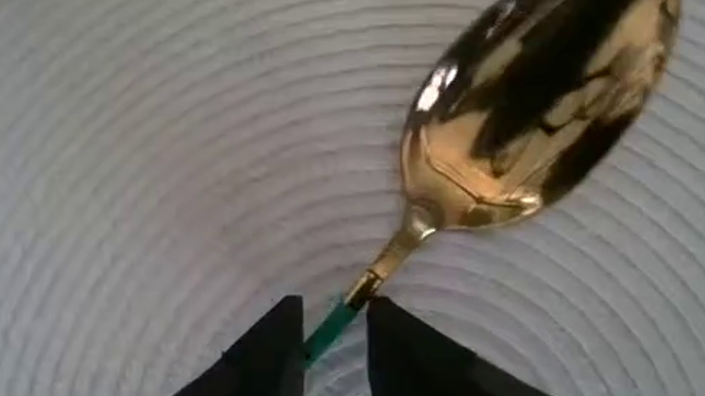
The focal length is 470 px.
Question: Robot self-check: advance 3 cm in gripper direction; still short of the gold spoon at x=528, y=99?
Answer: No.

Question: With respect to the gripper, is the gold spoon at x=528, y=99 located on the left or on the right?
Answer: Right.

Question: wrist cam says up or down from the tool axis for the gold spoon at x=528, y=99?
Answer: Up.

